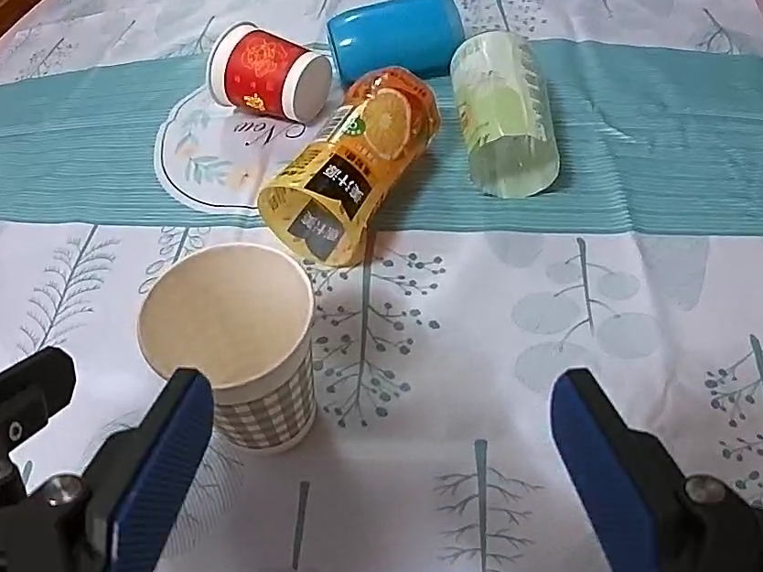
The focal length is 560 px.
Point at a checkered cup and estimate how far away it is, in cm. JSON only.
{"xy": [230, 313], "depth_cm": 23.6}
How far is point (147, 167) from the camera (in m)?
0.419
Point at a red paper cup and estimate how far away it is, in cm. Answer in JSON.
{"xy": [265, 73], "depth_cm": 39.3}
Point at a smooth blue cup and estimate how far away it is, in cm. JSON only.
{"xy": [417, 32], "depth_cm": 41.7}
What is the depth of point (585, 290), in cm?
30.3
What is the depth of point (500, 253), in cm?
32.7
